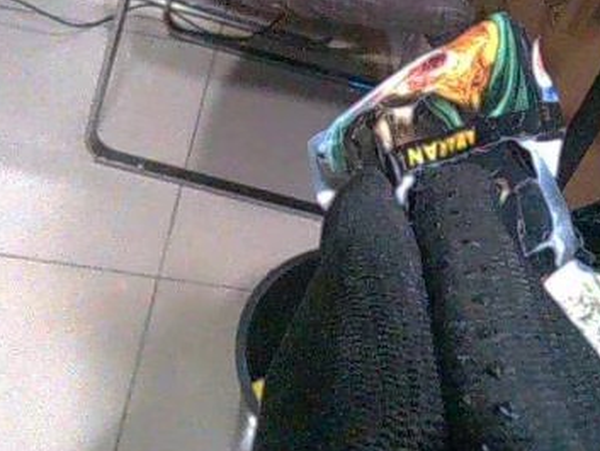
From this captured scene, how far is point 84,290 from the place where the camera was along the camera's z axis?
3.156 ft

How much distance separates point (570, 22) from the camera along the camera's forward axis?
32.16 inches

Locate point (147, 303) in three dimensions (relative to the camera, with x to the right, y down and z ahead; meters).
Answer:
(-0.206, 0.105, 0.967)

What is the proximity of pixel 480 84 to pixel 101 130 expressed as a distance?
109.5 centimetres

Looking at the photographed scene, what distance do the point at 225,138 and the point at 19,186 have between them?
1.079 feet

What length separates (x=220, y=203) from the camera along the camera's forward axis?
1.091 metres

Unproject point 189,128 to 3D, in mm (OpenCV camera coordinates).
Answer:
(-187, -166, 1180)

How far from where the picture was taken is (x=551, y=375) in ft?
0.195

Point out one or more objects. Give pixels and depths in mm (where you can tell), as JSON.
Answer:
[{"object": "bin", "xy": [274, 327]}, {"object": "wrappers", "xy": [459, 116], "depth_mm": 110}]

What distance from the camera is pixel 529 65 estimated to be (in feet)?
0.386

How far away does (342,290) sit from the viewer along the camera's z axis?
0.221 ft

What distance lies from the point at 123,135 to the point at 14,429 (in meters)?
0.487

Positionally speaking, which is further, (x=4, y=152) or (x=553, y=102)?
(x=4, y=152)

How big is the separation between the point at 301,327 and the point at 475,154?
5.5 cm

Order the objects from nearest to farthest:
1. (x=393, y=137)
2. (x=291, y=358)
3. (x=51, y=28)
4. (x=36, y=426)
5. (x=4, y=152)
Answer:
(x=291, y=358), (x=393, y=137), (x=36, y=426), (x=4, y=152), (x=51, y=28)

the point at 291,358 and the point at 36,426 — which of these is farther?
the point at 36,426

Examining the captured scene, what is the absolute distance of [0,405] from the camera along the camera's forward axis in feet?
2.814

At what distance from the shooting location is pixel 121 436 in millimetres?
860
